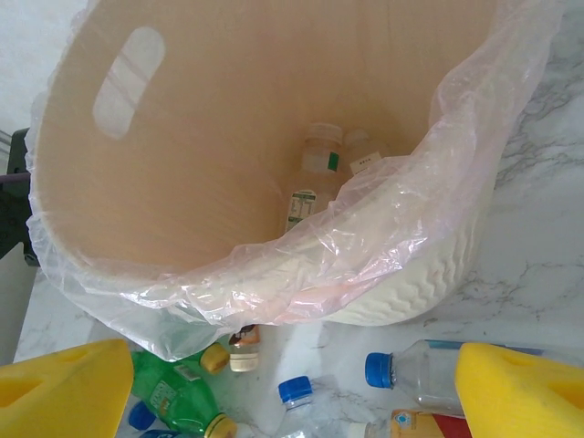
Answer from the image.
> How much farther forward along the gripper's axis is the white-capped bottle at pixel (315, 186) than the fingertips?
Approximately 11.8 in
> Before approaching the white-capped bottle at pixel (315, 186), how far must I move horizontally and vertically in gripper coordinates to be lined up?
0.8 in right / 2.2 in down
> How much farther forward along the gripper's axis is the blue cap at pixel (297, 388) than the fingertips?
Approximately 7.0 in
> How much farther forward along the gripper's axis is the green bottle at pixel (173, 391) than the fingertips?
Approximately 8.1 in
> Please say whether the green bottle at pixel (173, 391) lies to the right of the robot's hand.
Nope
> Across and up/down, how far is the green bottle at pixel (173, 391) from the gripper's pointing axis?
5.2 in left / 10.2 in down
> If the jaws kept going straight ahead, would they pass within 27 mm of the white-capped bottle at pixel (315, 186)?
Nope
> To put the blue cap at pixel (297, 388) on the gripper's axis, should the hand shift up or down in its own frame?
Down
